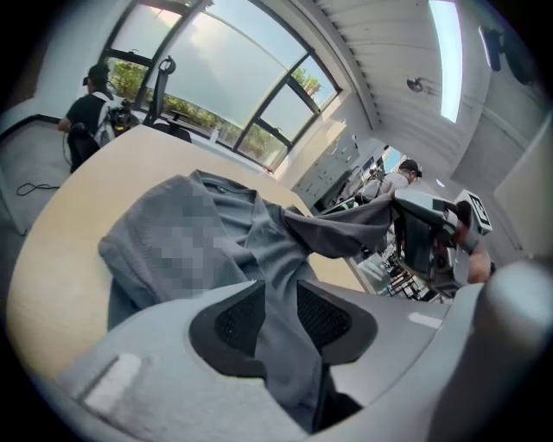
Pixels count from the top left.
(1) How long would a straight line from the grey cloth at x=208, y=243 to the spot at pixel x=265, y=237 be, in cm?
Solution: 14.6 centimetres
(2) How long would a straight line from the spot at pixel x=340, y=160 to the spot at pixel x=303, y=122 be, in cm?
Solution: 96.0 centimetres
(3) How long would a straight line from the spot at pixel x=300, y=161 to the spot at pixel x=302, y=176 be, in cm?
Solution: 29.2 centimetres
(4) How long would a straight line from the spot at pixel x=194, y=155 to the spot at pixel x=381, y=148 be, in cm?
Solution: 428.4 centimetres
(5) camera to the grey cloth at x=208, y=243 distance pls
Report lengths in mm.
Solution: 224 millimetres
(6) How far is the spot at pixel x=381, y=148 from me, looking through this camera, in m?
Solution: 2.765 metres
